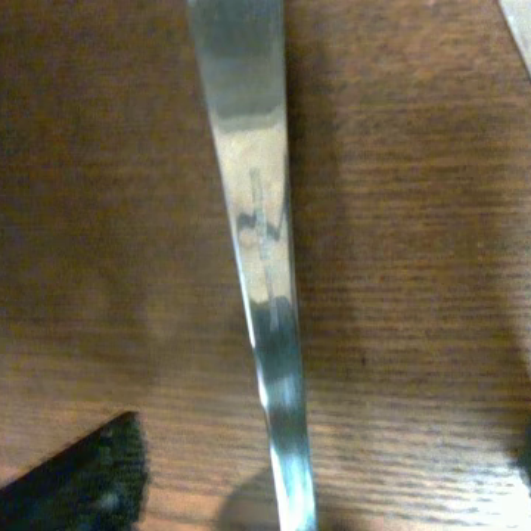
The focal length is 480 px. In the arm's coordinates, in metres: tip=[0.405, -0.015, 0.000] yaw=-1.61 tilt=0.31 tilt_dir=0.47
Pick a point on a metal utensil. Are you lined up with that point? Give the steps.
Metal utensil: at (236, 24)
Where the gripper would land: (338, 417)
Error right in the image ~ -0.020 m
Error up in the image ~ 0.081 m
Image right, in the arm's axes = (cos(yaw), sin(yaw)) = (cos(-1.61), sin(-1.61)) = (-0.039, -0.999)
Image up, in the arm's axes = (-sin(yaw), cos(yaw)) = (0.999, -0.039)
Move = error right * image right + error up * image up = -0.020 * (-0.039, -0.999) + 0.081 * (0.999, -0.039) = (0.082, 0.017) m
Target = tip + move = (0.405, -0.015) + (0.082, 0.017) = (0.487, 0.002) m
Length of the move = sqrt(0.082**2 + 0.017**2) = 0.084 m
Lined up (within 0.02 m)? 0.084 >= 0.02, so no
